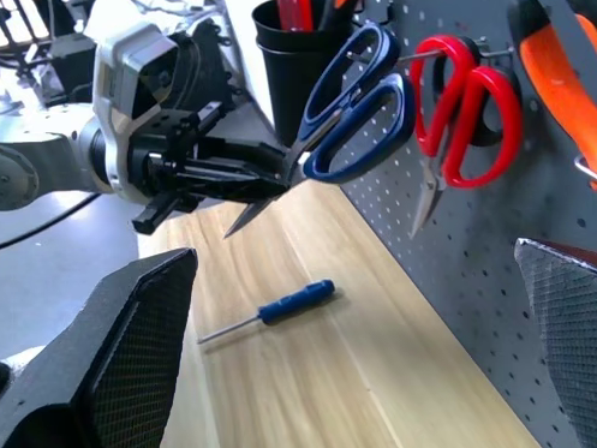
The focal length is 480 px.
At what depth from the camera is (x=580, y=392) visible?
3.12 inches

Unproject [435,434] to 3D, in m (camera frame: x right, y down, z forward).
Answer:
(0.109, 0.168, 0.372)

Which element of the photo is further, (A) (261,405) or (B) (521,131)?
(A) (261,405)

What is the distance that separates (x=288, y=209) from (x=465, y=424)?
0.37 meters

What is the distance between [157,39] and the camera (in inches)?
11.47

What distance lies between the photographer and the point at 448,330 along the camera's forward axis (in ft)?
1.49

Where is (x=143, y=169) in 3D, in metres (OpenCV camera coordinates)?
(-0.105, -0.037, 0.324)

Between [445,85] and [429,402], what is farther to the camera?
[429,402]

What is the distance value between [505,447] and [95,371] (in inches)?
14.87

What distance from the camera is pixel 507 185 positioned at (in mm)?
286

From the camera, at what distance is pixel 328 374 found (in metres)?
0.44

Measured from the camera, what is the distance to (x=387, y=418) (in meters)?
0.39

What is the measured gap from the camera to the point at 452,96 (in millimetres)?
258

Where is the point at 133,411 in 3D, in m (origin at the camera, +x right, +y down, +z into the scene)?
(-0.024, 0.027, 0.069)

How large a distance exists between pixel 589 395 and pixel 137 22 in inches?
11.76

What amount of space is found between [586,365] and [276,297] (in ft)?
1.52

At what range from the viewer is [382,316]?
0.48 m

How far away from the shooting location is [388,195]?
51.5 cm

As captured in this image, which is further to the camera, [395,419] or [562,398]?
[395,419]

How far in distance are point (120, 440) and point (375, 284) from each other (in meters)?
0.47

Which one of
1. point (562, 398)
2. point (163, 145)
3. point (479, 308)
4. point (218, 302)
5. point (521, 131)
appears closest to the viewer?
point (562, 398)

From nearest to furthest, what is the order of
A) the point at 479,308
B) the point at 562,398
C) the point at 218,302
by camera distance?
the point at 562,398
the point at 479,308
the point at 218,302

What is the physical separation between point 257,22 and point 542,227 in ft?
0.89
